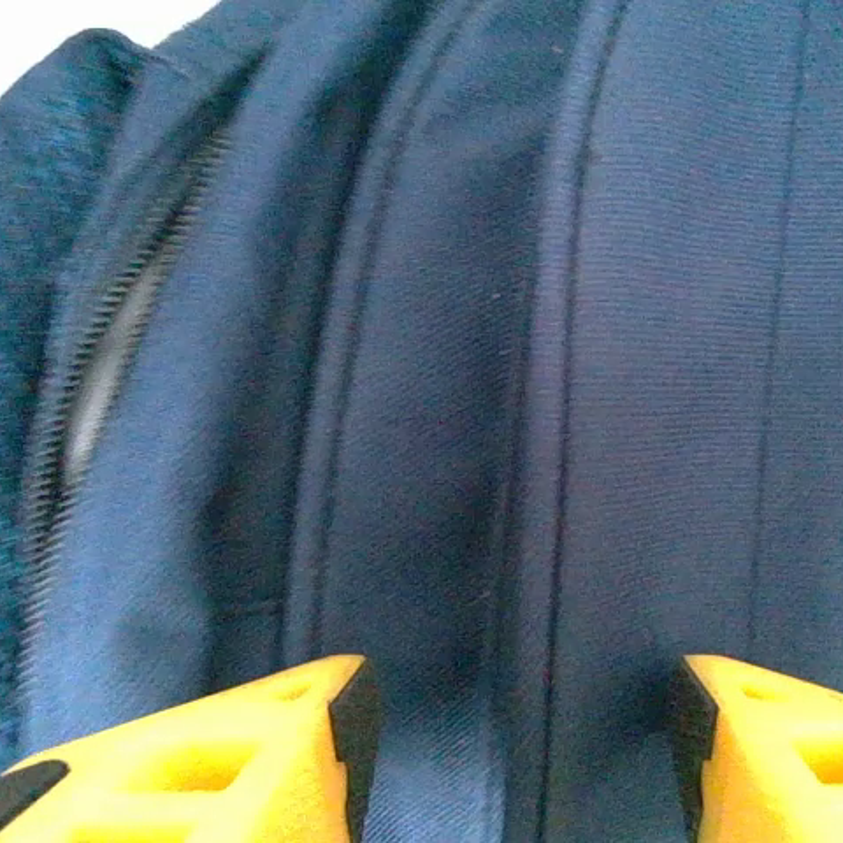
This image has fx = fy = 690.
How far must the fingertips go to be at the zip at (83,396)?
1) 2.9 inches 2) 4.6 inches
1
Along the gripper's pointing direction, how far is the fingertip plane from the backpack at (480,346)?
1) 1.6 inches 2) 0.9 inches
2
How much should the hand move up or down, in its own frame, to line up with the backpack at (480,346)?
1) 1.6 inches up 2) 1.6 inches down
1
